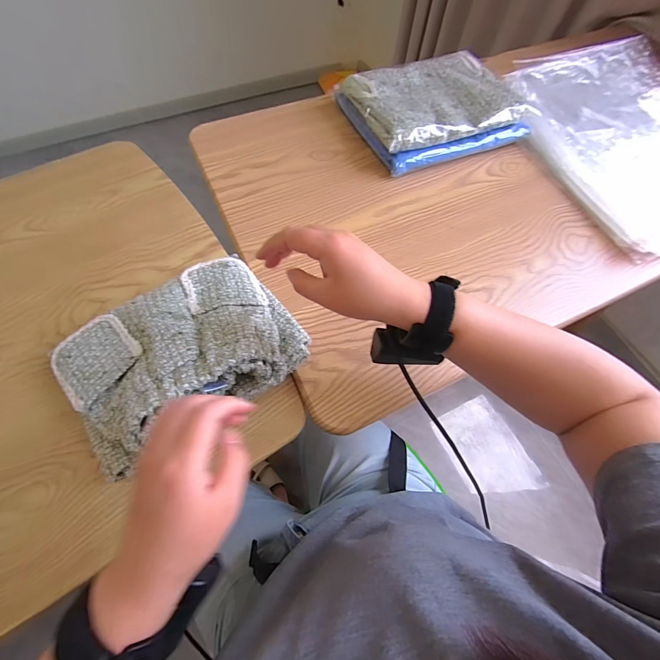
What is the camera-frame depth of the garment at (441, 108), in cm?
56.7
